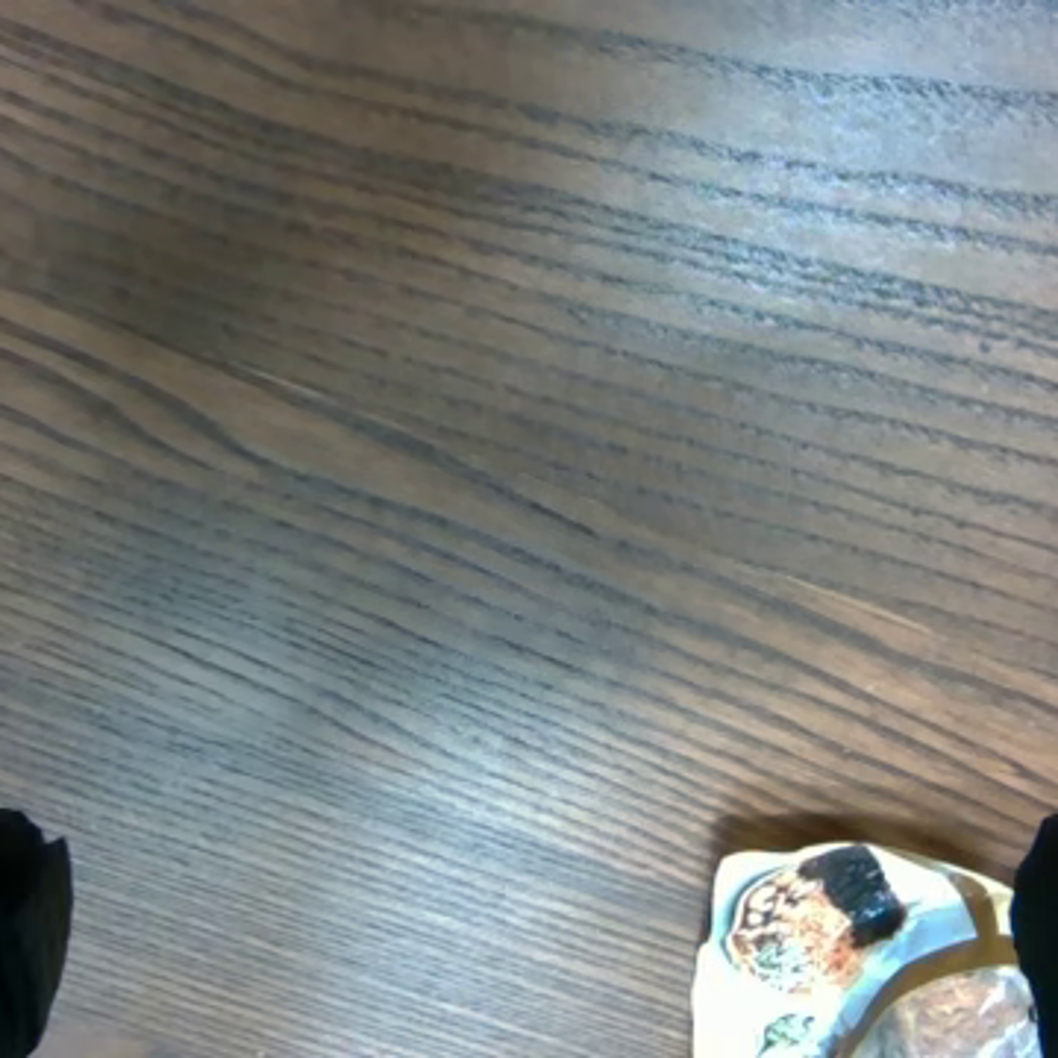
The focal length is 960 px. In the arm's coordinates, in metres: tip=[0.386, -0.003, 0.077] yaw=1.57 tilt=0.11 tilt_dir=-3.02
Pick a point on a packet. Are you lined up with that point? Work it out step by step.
Packet: pixel (853, 965)
Spot straight below the gripper: (512, 558)
Offset right in the image ≈ 0.072 m
Offset up in the image ≈ -0.087 m
Image right, in the arm's axes = (cos(yaw), sin(yaw)) = (cos(1.57), sin(1.57)) = (0.001, 1.000)
Image up, in the arm's axes = (-sin(yaw), cos(yaw)) = (-1.000, 0.001)
Move = offset right * image right + offset up * image up = 0.072 * (0.001, 1.000) + (-0.087) * (-1.000, 0.001) = (0.087, 0.072) m
Target = tip + move = (0.386, -0.003) + (0.087, 0.072) = (0.473, 0.069) m
Distance to move = sqrt(0.087^2 + 0.072^2) = 0.113 m
Lined up (within 0.02 m)? 0.113 >= 0.02, so no
